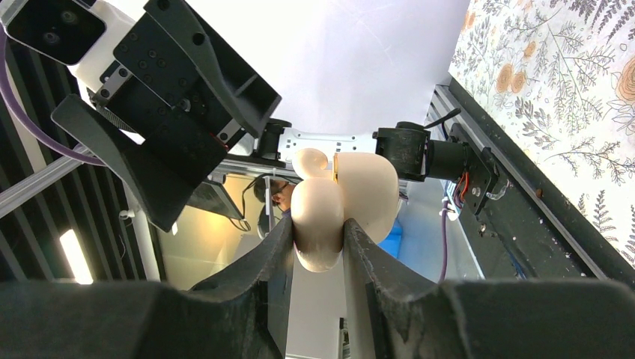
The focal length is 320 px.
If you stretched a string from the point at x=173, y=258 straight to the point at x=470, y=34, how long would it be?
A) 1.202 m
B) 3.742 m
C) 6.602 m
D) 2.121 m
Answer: B
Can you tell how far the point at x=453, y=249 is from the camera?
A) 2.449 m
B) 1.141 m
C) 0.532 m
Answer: C
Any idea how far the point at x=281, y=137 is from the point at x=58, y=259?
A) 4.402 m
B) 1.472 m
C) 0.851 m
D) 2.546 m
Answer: D
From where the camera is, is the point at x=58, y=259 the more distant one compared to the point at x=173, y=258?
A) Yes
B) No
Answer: B
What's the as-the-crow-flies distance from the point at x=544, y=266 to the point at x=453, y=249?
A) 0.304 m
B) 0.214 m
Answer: B
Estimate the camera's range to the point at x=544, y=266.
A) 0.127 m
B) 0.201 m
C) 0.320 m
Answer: C
